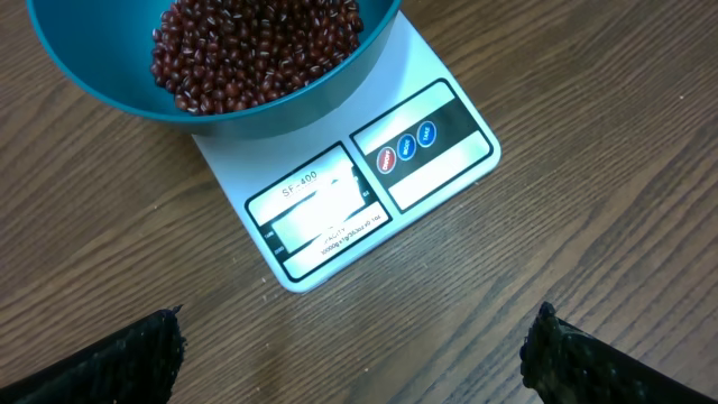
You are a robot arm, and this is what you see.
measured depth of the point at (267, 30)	198 millimetres.
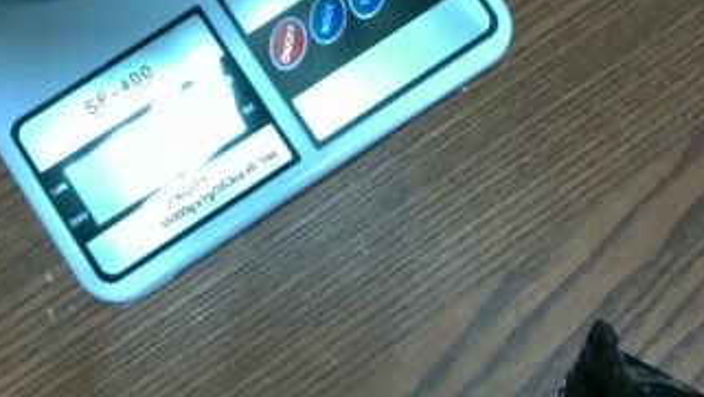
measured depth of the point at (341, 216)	224 millimetres.
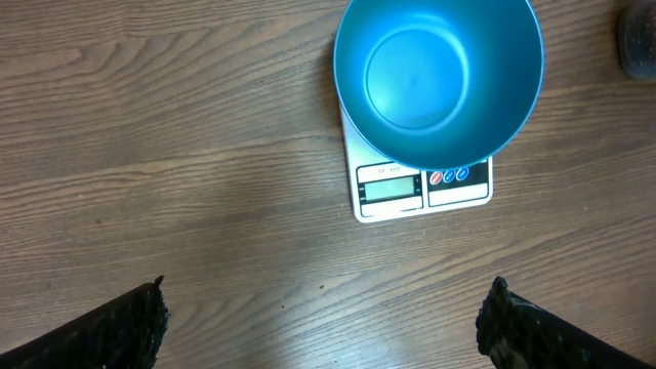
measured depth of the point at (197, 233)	354 millimetres.
